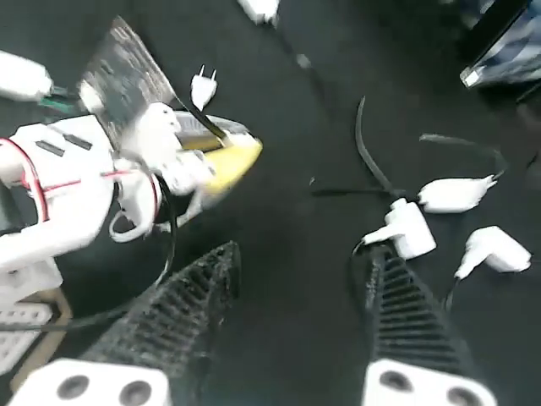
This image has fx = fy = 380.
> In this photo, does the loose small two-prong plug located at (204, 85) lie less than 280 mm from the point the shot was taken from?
no
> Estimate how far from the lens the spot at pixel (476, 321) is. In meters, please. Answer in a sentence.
The estimated depth of the spot at pixel (476, 321) from the camera is 0.389 m.
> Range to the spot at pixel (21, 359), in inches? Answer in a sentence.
Measured from the camera, the spot at pixel (21, 359) is 11.7 in away.
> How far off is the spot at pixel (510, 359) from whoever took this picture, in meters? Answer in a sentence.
The spot at pixel (510, 359) lies at roughly 0.383 m from the camera.
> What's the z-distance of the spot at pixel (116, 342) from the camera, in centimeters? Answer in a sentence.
The spot at pixel (116, 342) is at a depth of 8.5 cm.
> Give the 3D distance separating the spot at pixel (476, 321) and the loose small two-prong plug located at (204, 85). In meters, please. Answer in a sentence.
Between the spot at pixel (476, 321) and the loose small two-prong plug located at (204, 85), the distance is 0.369 m.
